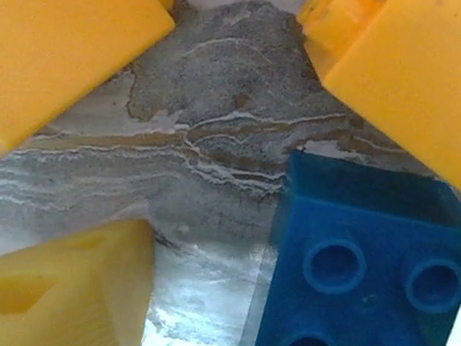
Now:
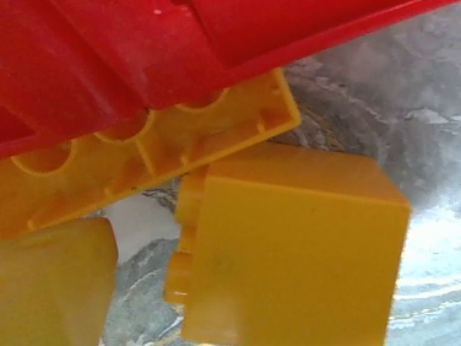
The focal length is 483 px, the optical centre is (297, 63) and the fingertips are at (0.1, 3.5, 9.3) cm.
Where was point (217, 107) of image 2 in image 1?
out of view
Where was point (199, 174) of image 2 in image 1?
out of view
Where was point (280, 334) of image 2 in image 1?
[458, 147]
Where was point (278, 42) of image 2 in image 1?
out of view
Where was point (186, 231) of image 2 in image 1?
out of view
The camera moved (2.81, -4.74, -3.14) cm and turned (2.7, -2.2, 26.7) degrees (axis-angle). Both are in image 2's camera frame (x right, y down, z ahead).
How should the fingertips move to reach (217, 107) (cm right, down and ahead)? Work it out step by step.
Same point in image 1: out of view, so can't triangulate
Estimated depth ≈ 9.4 cm
Right of the camera = (x - centre x) · depth / focal length = (217 - 297) · 9.4 / 483 = -1.6 cm
Down from the camera = (y - centre y) · depth / focal length = (107 - 63) · 9.4 / 483 = 0.9 cm
From the fingertips = (right, down, depth) - fingertips = (-1.6, 0.9, 9.4) - (0.1, 3.5, 9.3) = (-1.7, -2.6, 0.1) cm
Would the fingertips close on that exact spot? no
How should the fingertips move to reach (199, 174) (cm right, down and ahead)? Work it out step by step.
Same point in image 1: out of view, so can't triangulate
Estimated depth ≈ 9.2 cm
Right of the camera = (x - centre x) · depth / focal length = (199 - 297) · 9.2 / 483 = -1.9 cm
Down from the camera = (y - centre y) · depth / focal length = (174 - 63) · 9.2 / 483 = 2.1 cm
From the fingertips = (right, down, depth) - fingertips = (-1.9, 2.1, 9.2) - (0.1, 3.5, 9.3) = (-2.0, -1.4, -0.1) cm
Would the fingertips close on that exact spot? maybe
